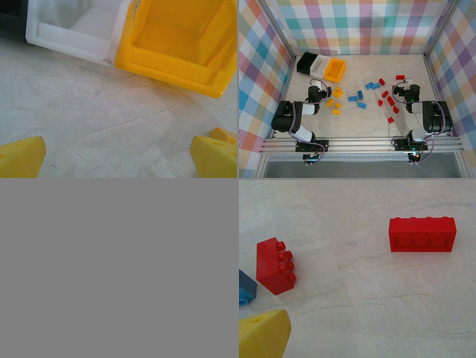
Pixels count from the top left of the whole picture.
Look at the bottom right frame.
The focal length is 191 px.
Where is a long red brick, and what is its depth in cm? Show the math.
Position in the image: (422, 234)
Endpoints: (388, 234), (456, 234)
Apparent size = 456 - 388 = 68 px
Real size ≈ 6.4 cm
Depth = focal length · real size / apparent size = 191 · 6.4 / 68 = 18.0 cm
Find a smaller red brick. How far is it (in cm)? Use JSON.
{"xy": [274, 265], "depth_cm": 17.3}
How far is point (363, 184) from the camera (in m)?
0.30
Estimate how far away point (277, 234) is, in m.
0.25
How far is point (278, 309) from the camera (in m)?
0.18
